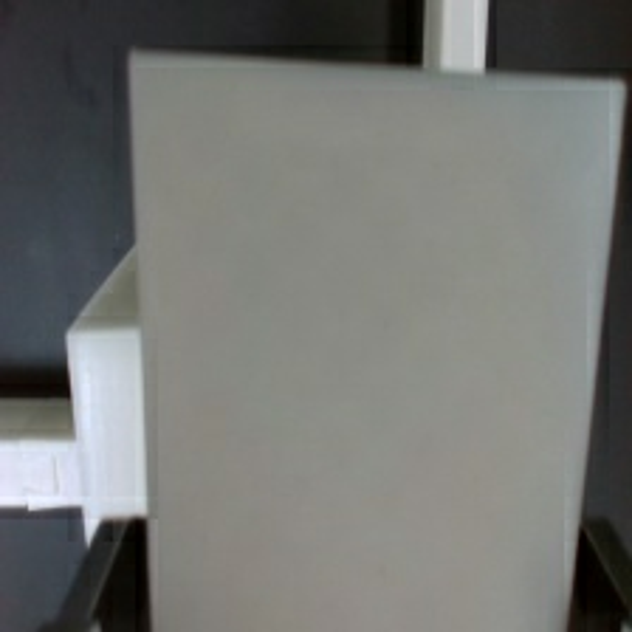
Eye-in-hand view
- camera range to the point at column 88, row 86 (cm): 22
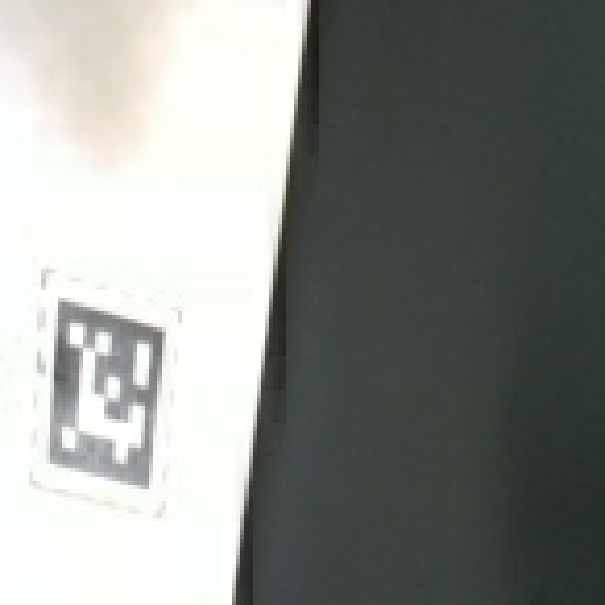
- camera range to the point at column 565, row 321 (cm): 17
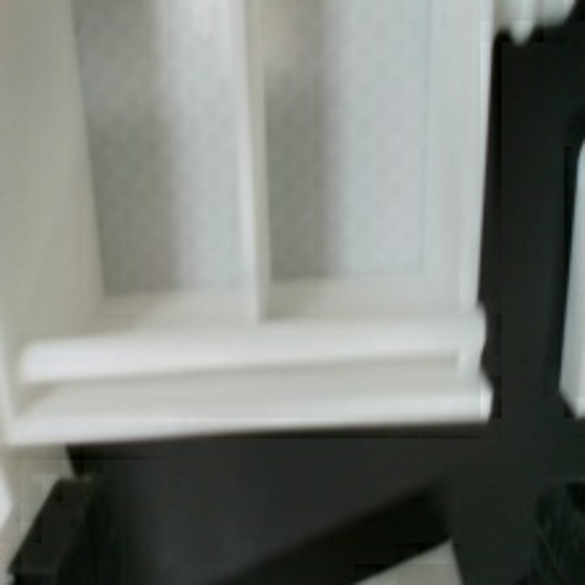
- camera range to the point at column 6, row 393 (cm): 11
